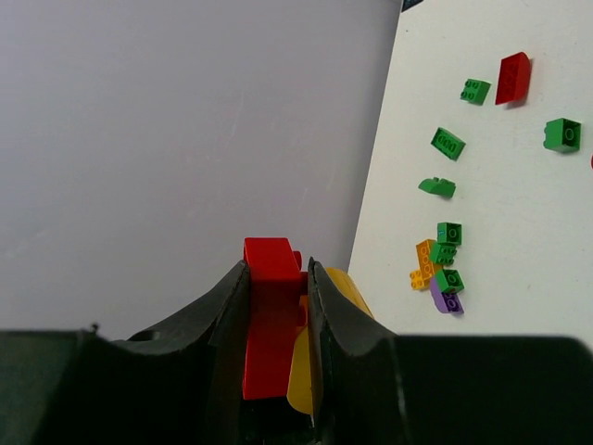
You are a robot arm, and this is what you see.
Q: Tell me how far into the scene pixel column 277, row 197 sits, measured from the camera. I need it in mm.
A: Close to 837mm.
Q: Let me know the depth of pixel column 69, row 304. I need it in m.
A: Around 0.743m.
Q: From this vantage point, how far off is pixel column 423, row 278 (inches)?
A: Its depth is about 24.0in.
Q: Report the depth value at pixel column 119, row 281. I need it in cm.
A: It's about 76.4cm away.
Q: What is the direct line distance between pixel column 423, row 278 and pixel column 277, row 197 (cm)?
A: It comes to 37.7cm.
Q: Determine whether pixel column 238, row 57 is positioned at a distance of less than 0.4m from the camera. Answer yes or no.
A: No.
